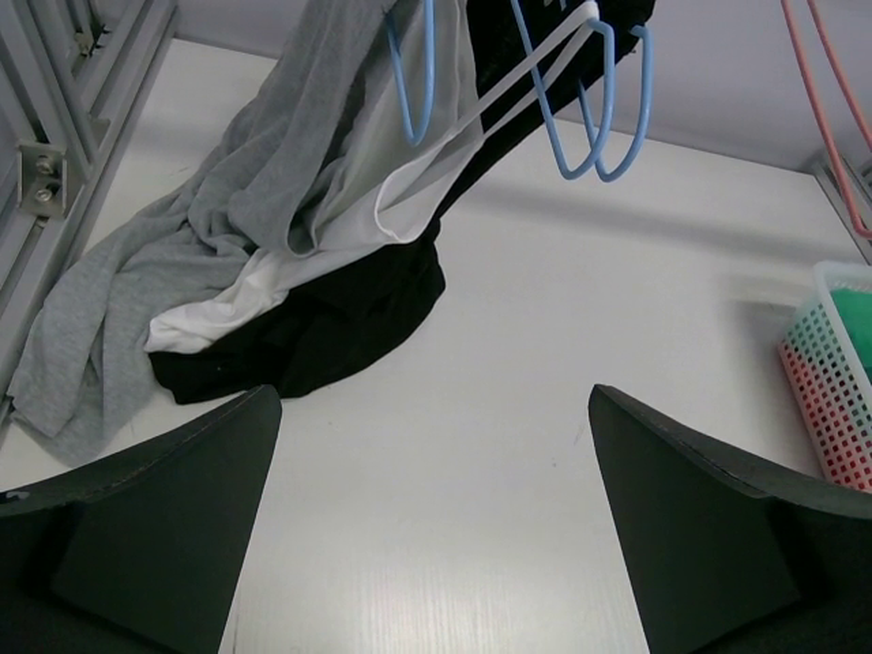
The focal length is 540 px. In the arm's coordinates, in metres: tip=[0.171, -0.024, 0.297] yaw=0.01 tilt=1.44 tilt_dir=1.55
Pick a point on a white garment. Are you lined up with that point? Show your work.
White garment: at (364, 214)
Where the gripper would land, going straight down: (345, 560)
Error right in the picture: about -0.019 m (measured parallel to the ground, though from here the point appears right of the landing spot)
Error up in the picture: about 0.184 m
Picture right, in the arm's axes = (cos(yaw), sin(yaw)) = (cos(0.01), sin(0.01)) = (1.000, 0.010)
Picture up, in the arm's axes = (-sin(yaw), cos(yaw)) = (-0.010, 1.000)
Move = error right * picture right + error up * picture up = -0.019 * (1.000, 0.010) + 0.184 * (-0.010, 1.000) = (-0.021, 0.184) m
Goal = tip + move = (0.171, -0.024) + (-0.021, 0.184) = (0.150, 0.160) m
Distance to move = sqrt((-0.021)^2 + 0.184^2) = 0.185 m
Lined up (within 0.02 m)? 0.185 >= 0.02, so no
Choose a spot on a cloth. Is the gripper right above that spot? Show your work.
Cloth: at (83, 380)
Where the gripper would land, going straight down: (345, 560)
Error right in the picture: about -0.204 m
Error up in the picture: about 0.111 m
Picture right, in the arm's axes = (cos(yaw), sin(yaw)) = (cos(0.01), sin(0.01)) = (1.000, 0.010)
Picture up, in the arm's axes = (-sin(yaw), cos(yaw)) = (-0.010, 1.000)
Move = error right * picture right + error up * picture up = -0.204 * (1.000, 0.010) + 0.111 * (-0.010, 1.000) = (-0.205, 0.109) m
Goal = tip + move = (0.171, -0.024) + (-0.205, 0.109) = (-0.034, 0.085) m
Distance to move = sqrt((-0.205)^2 + 0.109^2) = 0.232 m
Lined up (within 0.02 m)? 0.232 >= 0.02, so no
